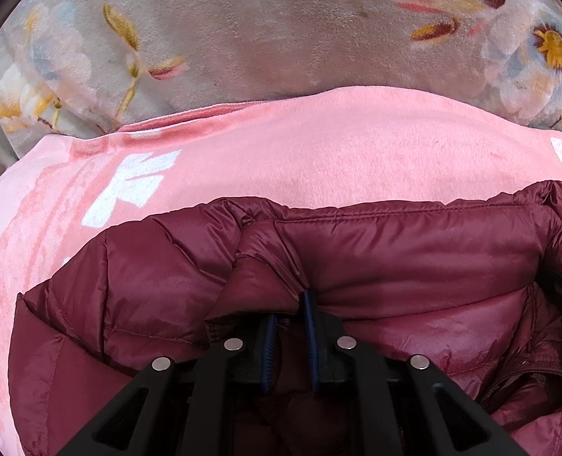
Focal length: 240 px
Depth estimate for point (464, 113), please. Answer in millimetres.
around 168 millimetres
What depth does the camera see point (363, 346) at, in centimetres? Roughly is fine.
around 7 centimetres
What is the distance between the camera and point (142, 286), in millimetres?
around 103 millimetres
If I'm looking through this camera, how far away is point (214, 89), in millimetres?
around 212 millimetres
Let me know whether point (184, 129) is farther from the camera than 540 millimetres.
no
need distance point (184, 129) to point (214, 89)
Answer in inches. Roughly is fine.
around 2 inches
